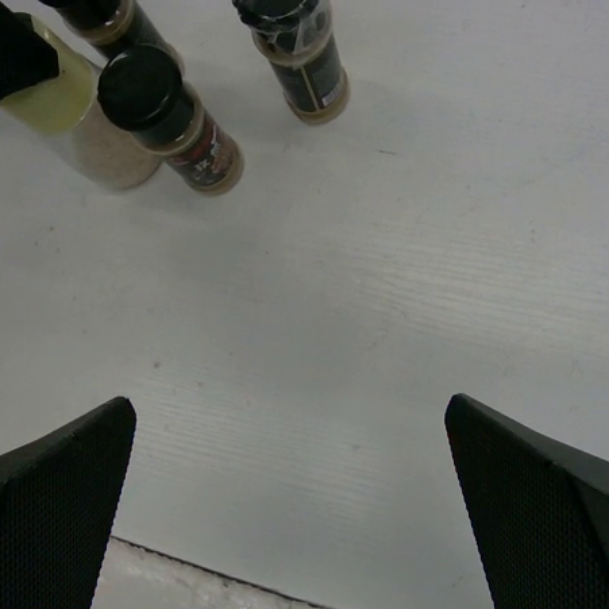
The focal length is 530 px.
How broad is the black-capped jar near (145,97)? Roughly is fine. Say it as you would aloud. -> Thirty-four millimetres
